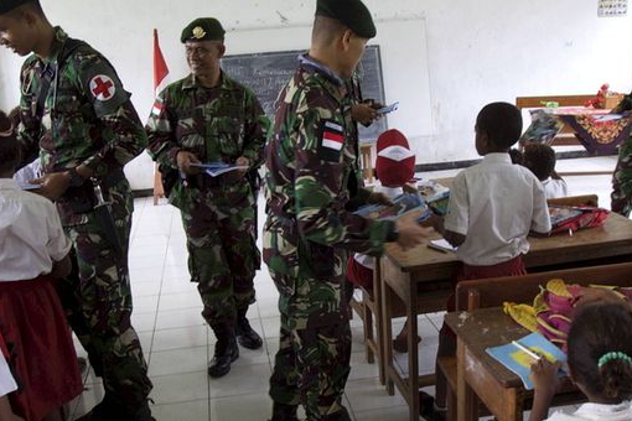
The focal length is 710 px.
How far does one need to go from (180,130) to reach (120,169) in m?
0.75

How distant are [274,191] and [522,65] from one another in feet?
21.7

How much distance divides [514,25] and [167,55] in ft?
12.9

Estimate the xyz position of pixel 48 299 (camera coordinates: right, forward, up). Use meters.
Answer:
(-0.88, 2.36, -0.29)

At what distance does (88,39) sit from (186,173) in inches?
192

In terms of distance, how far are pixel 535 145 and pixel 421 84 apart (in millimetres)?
4652

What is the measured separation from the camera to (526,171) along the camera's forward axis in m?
2.55

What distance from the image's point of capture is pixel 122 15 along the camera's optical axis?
7550mm

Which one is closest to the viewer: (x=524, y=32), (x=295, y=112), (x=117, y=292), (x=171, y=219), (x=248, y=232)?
(x=295, y=112)

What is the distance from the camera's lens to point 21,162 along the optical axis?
2.51 m

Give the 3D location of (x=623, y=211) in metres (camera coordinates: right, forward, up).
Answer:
(2.01, 4.55, 0.00)

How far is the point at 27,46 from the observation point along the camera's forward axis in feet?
8.49

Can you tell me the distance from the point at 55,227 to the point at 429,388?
73.7 inches

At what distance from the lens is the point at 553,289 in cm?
208

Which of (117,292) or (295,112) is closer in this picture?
(295,112)

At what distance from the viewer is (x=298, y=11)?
778cm

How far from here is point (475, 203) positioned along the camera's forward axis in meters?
2.50

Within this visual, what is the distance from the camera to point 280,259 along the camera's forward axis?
230cm

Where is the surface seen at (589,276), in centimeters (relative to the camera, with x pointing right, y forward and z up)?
(87, 221, -21)

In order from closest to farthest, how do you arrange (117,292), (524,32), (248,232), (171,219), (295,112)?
(295,112), (117,292), (248,232), (171,219), (524,32)

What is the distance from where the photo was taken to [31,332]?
2283 millimetres

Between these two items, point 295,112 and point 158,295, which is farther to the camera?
point 158,295

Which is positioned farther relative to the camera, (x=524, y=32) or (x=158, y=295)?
(x=524, y=32)
